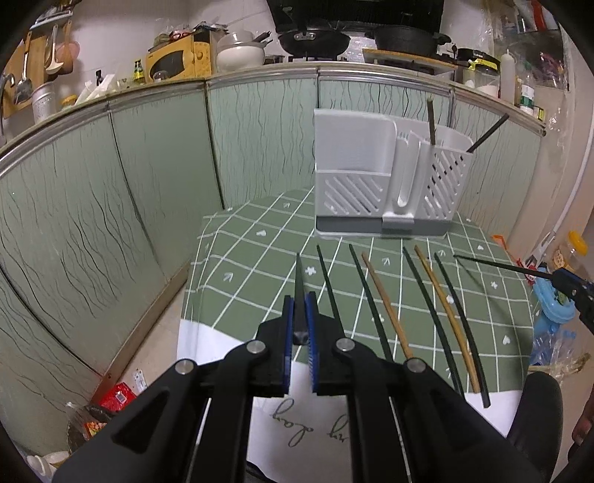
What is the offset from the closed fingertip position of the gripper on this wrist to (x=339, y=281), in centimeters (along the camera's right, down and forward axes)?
(5.4, 0.8, 15.5)

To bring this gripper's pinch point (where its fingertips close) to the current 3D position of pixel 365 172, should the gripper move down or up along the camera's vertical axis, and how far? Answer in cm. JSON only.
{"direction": "up", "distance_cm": 13.6}

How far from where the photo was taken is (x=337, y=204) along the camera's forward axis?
1.043 ft

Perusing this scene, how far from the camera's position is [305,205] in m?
0.436

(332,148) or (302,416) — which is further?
(332,148)

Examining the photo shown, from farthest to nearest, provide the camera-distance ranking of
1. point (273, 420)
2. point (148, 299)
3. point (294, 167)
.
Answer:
point (294, 167) → point (148, 299) → point (273, 420)

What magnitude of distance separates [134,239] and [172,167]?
287mm

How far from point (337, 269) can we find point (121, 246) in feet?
2.028

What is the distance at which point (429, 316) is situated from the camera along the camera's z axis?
0.234 metres

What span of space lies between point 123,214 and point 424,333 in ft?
2.441

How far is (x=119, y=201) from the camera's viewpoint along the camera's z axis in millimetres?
496

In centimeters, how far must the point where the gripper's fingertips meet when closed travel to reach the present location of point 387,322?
15.2

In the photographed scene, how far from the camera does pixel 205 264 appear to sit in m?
0.320

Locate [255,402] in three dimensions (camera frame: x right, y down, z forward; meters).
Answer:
(-0.038, 0.140, 0.170)

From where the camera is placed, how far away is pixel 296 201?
17.63 inches

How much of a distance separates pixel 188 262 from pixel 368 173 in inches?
32.16

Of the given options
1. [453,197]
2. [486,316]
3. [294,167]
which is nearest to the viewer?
[486,316]

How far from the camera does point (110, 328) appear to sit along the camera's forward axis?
495 millimetres

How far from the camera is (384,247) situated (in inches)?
13.15

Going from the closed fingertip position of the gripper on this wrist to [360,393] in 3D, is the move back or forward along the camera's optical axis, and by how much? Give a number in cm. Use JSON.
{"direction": "back", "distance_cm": 7.5}

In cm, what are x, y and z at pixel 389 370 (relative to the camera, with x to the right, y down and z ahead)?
(3.3, 4.3, 6.8)

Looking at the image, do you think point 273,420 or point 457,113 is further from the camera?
point 457,113

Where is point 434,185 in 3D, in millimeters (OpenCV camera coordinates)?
(202, -92, 285)

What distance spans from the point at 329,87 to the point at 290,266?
63.5 centimetres

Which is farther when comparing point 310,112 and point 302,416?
point 310,112

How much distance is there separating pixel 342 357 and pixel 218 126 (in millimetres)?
956

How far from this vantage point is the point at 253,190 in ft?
3.121
